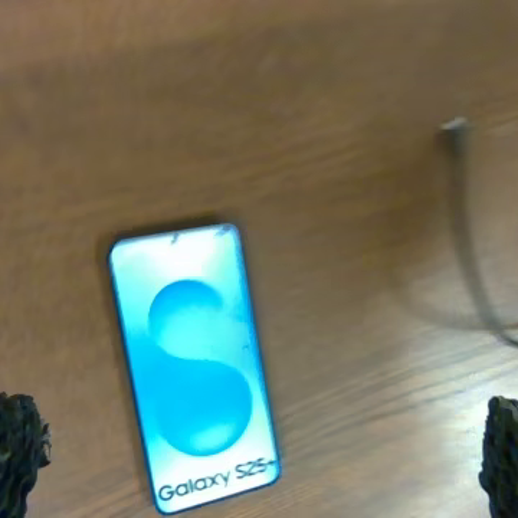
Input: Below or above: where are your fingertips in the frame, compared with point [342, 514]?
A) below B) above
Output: B)
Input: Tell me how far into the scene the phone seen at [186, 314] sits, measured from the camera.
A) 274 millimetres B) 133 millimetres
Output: A)
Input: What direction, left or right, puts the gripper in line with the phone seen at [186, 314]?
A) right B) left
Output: B)
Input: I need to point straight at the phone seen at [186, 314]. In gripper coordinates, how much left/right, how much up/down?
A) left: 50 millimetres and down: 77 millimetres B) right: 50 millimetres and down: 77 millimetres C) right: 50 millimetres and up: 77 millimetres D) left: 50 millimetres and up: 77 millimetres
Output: A)
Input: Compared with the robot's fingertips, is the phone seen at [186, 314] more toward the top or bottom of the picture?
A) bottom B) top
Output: B)
